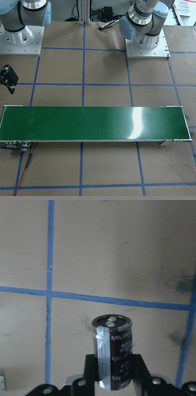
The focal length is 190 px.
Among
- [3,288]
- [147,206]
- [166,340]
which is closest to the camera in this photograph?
[147,206]

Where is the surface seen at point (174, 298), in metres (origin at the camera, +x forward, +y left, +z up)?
(0.299, -0.121, -0.002)

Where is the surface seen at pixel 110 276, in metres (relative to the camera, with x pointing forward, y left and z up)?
(0.312, -0.020, 0.036)

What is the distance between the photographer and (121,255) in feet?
0.99

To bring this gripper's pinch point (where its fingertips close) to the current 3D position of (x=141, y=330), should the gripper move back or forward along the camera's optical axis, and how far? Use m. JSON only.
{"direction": "forward", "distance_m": 0.159}

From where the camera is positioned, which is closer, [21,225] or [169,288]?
[169,288]

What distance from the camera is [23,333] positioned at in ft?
1.19

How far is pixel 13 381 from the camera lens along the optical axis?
0.39m

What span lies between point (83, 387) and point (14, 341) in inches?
12.14

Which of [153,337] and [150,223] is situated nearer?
[150,223]

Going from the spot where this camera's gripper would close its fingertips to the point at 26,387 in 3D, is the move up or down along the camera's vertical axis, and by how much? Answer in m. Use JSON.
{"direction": "down", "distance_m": 0.126}

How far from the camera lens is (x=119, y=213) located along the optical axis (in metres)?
0.29

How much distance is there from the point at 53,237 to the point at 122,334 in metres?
0.24

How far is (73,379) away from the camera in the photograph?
12.3 centimetres

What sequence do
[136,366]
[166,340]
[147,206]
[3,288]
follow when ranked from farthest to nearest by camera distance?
1. [3,288]
2. [166,340]
3. [147,206]
4. [136,366]

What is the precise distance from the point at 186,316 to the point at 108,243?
0.562 ft

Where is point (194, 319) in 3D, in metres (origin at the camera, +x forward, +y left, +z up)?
(0.299, -0.153, -0.034)

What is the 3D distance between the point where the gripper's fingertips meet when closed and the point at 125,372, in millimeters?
22

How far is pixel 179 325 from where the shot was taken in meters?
0.30

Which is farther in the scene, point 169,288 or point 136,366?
point 169,288

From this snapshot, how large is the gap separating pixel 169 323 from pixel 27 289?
255 mm

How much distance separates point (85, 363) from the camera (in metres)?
0.14

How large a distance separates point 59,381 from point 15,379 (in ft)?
0.32

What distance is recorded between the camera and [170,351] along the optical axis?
0.32 metres

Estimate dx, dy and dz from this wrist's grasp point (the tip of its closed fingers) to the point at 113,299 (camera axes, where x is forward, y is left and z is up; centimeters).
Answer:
(15.8, -1.4, 5.6)

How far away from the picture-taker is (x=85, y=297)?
327mm
